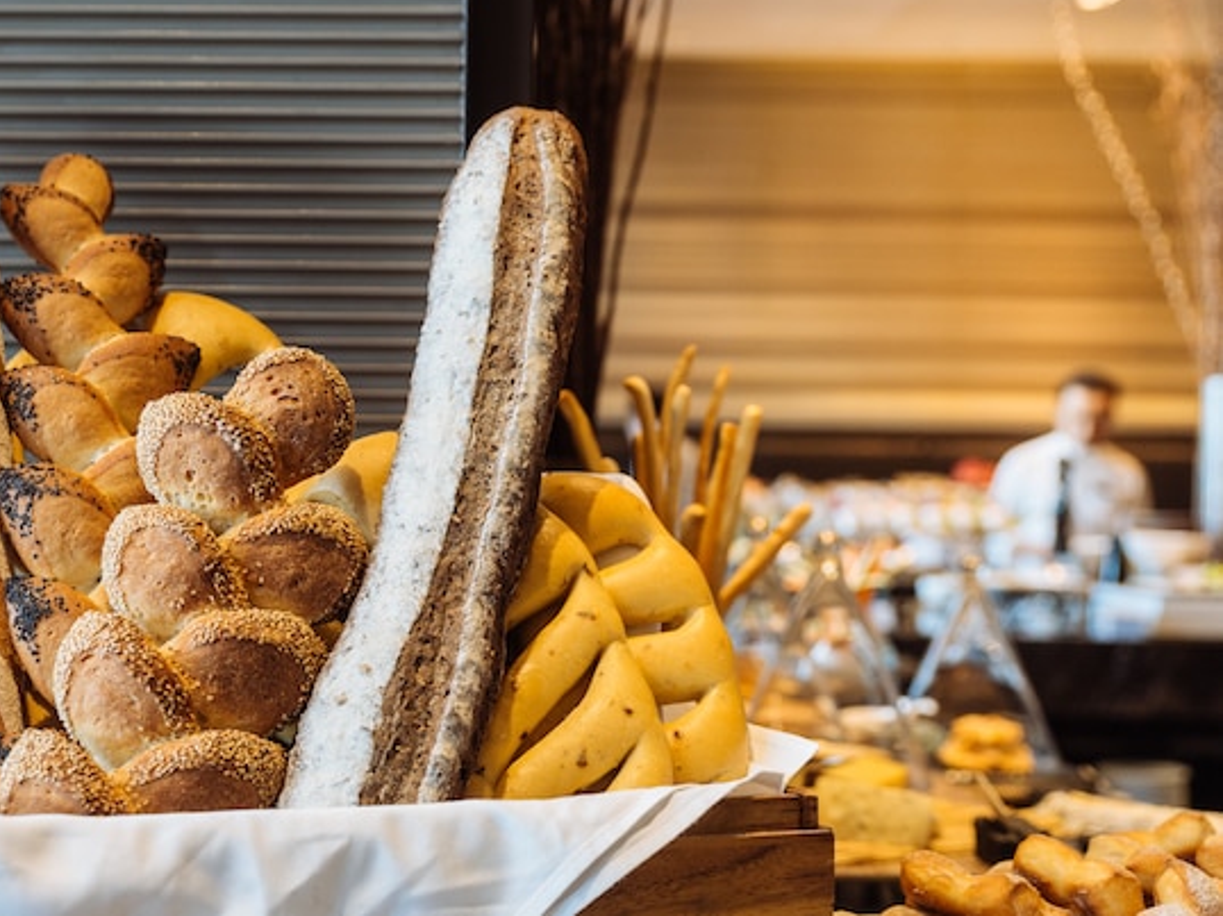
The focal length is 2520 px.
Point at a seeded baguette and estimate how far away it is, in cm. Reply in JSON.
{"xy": [460, 483], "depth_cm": 152.9}
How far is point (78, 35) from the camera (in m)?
1.938
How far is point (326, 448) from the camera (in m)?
1.596
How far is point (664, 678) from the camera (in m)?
1.620
